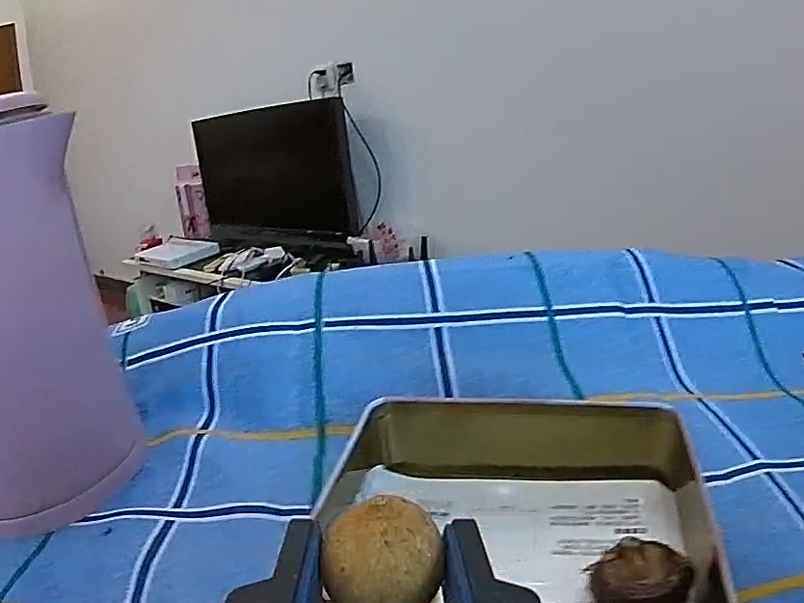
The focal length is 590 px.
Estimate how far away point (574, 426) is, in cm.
27.1
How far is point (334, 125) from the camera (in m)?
1.66
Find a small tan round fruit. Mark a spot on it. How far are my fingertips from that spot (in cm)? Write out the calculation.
Where the fingertips would meet: at (376, 539), depth ≈ 13.1 cm
Small tan round fruit: at (383, 562), depth ≈ 10.6 cm
Ahead = object depth - fingertip depth = 10.6 - 13.1 = -2.5 cm
Right of the fingertips ≈ 0.1 cm
Down from the fingertips ≈ -0.2 cm
Straight-line distance = √(ahead² + right² + down²) = √((-2.5)² + 0.1² + (-0.2)²) = 2.5 cm
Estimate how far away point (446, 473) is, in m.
0.30
